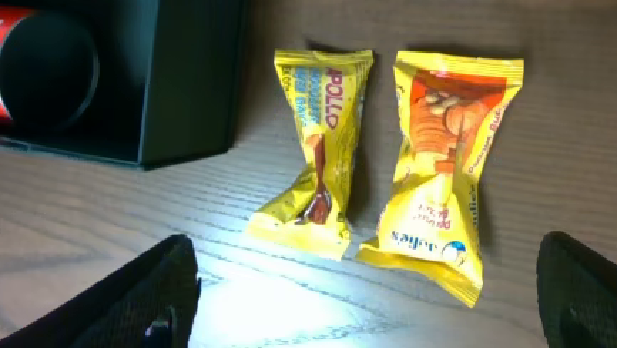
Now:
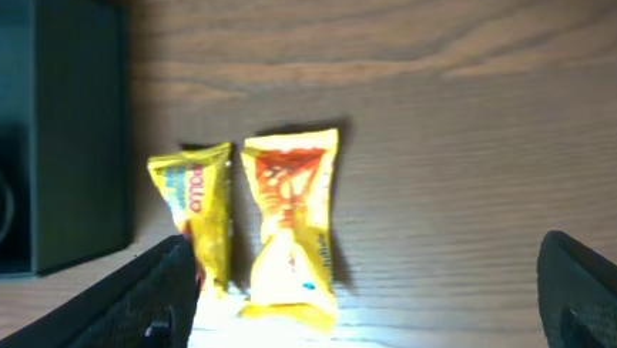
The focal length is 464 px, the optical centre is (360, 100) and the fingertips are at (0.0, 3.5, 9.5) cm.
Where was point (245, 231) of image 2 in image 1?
[373, 162]
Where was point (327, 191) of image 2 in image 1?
[491, 135]
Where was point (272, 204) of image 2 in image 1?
[432, 138]
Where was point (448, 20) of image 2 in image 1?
out of view
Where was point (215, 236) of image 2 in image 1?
[343, 161]
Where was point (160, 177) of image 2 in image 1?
[287, 77]
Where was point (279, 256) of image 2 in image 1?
[429, 203]
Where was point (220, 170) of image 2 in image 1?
[360, 82]
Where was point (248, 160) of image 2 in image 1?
[403, 78]
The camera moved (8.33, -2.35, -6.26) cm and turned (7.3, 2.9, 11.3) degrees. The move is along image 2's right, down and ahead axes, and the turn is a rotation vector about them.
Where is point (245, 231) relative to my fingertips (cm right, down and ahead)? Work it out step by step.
Same point in image 1: (373, 162)
Lens distortion: small
Corrected for the turn = (373, 162) rotated by (-7.3, -2.9, -11.3) degrees = (368, 222)
Shift in x = 368 - 245 = 123 px
Pixels from centre = 368 - 360 = 8 px
Depth = (focal length * move right - pixels from centre * move ahead) / shift = (464 * 8.33 - 8 * (-6.26)) / 123 = (3865.12 - (-50.08)) / 123 = 3915.2 / 123 = 31.8 cm
Right of the camera = (x - centre x) * depth / focal length = (245 - 360) * 31.8 / 464 = -7.9 cm
Down from the camera = (y - centre y) * depth / focal length = (231 - 100) * 31.8 / 464 = 9.0 cm
Offset = (right, down, depth) - fingertips = (-7.9, 9.0, 31.8) - (0.0, 3.5, 9.5) = (-7.9, 5.5, 22.3) cm
Between the fingers? no
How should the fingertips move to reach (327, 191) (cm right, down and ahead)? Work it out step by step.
Same point in image 1: (491, 135)
Lens distortion: small
Corrected for the turn = (491, 135) rotated by (-7.3, -2.9, -11.3) degrees = (478, 170)
Shift in x = 478 - 327 = 151 px
Pixels from centre = 478 - 360 = 118 px
Depth = (focal length * move right - pixels from centre * move ahead) / shift = (464 * 8.33 - 118 * (-6.26)) / 151 = (3865.12 - (-738.68)) / 151 = 4603.8 / 151 = 30.5 cm
Right of the camera = (x - centre x) * depth / focal length = (327 - 360) * 30.5 / 464 = -2.2 cm
Down from the camera = (y - centre y) * depth / focal length = (191 - 100) * 30.5 / 464 = 6.0 cm
Offset = (right, down, depth) - fingertips = (-2.2, 6.0, 30.5) - (0.0, 3.5, 9.5) = (-2.2, 2.5, 21.0) cm
Between the fingers? no
